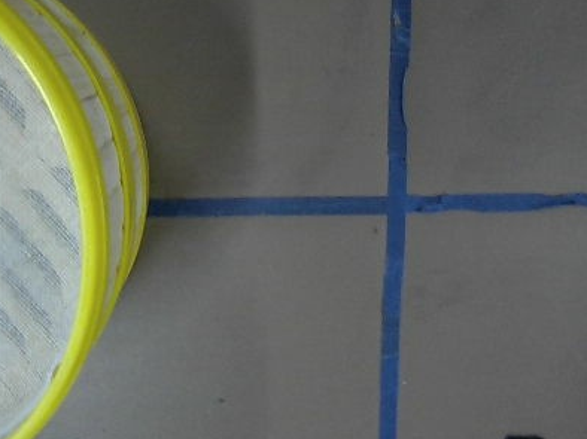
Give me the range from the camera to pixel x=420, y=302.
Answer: 0.377 meters
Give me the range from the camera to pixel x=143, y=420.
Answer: 0.379 meters
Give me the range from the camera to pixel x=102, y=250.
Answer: 0.233 meters
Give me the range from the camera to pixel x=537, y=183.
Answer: 0.368 meters
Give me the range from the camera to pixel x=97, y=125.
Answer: 0.247 meters
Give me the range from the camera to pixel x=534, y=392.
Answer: 0.395 meters
